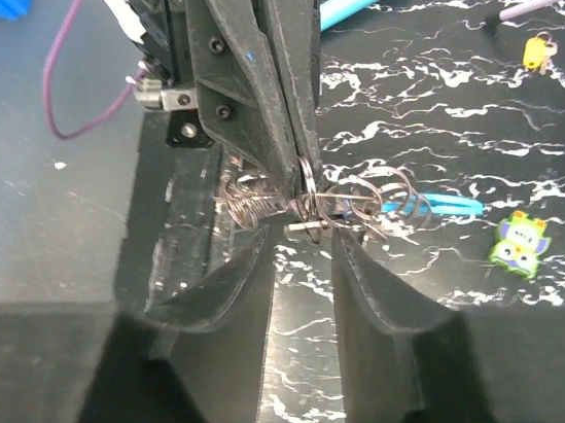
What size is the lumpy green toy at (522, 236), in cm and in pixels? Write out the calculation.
Physical span ≈ 6.8 cm
Edges: (509, 270), (531, 217)
Span in the image = √((531 - 509)² + (270 - 217)²) = 57 px
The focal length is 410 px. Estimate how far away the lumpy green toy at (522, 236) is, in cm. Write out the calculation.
Depth = focal length × physical span / span in the image = 410 × 6.8 / 57 = 48.9 cm
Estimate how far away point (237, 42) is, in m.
0.143
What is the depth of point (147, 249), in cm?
53.2
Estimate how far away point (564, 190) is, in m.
0.492
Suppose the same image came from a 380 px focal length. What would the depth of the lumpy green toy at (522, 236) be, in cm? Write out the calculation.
Depth = focal length × physical span / span in the image = 380 × 6.8 / 57 = 45.3 cm
